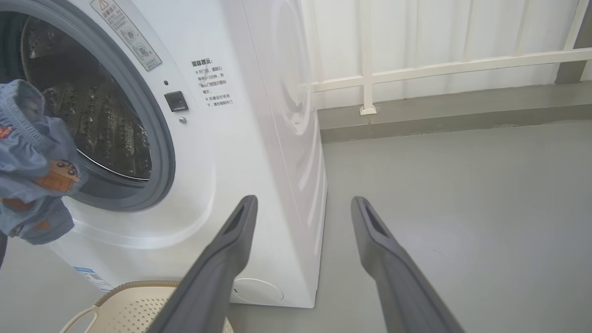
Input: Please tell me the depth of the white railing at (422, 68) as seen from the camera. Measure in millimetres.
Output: 1046 millimetres
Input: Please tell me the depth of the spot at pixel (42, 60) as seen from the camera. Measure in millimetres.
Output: 432 millimetres
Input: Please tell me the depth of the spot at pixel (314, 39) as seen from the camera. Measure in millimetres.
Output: 1104 millimetres
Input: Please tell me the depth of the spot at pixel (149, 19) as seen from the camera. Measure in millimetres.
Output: 224 millimetres
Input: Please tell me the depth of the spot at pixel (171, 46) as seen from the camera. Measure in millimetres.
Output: 234 millimetres
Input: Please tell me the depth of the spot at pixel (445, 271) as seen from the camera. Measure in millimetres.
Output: 508 millimetres
